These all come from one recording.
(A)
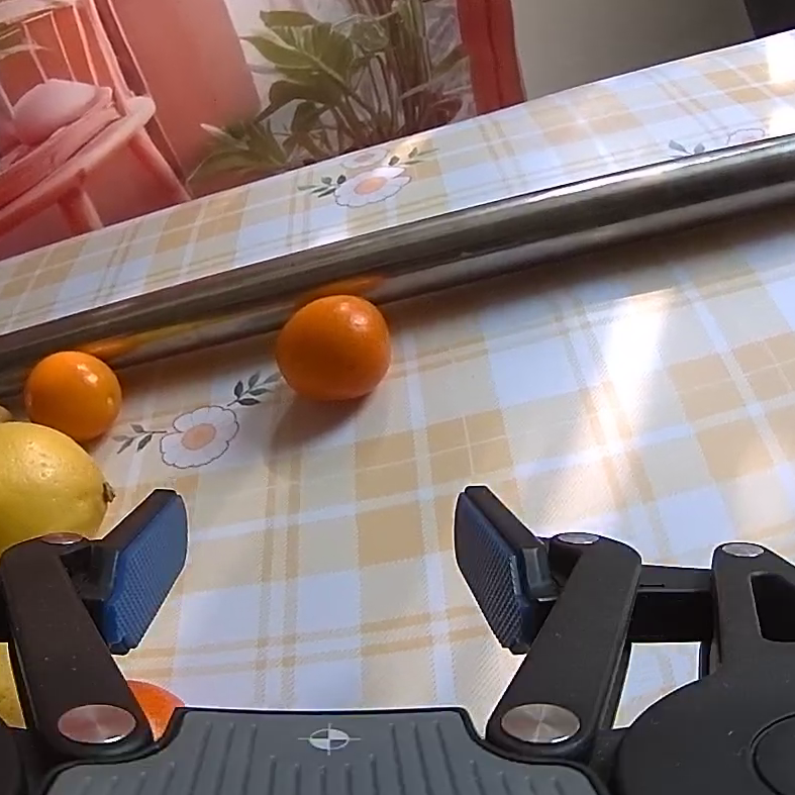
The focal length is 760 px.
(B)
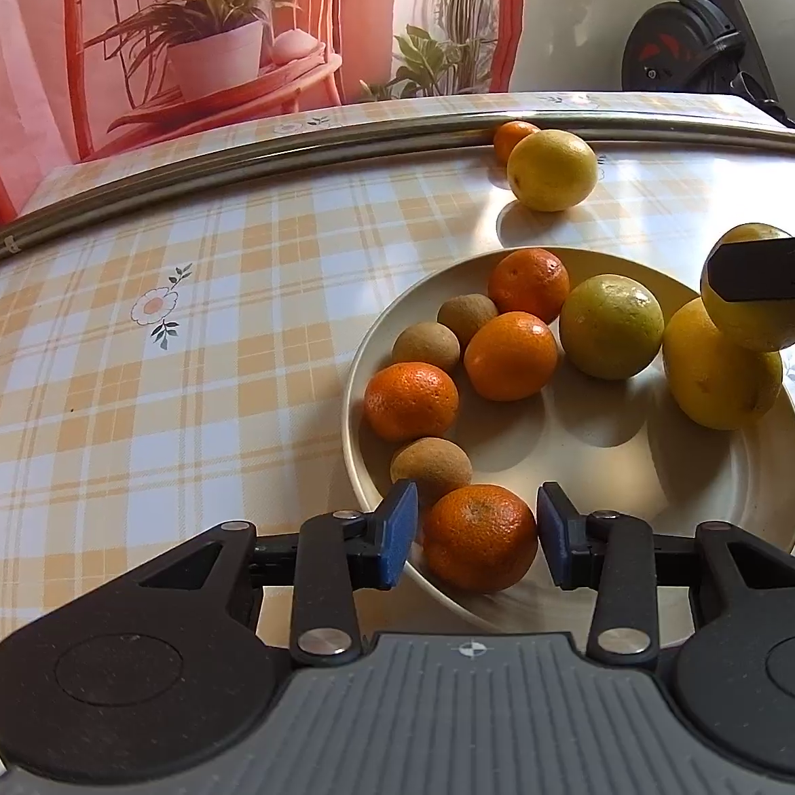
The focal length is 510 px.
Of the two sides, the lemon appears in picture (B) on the right.
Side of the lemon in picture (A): left.
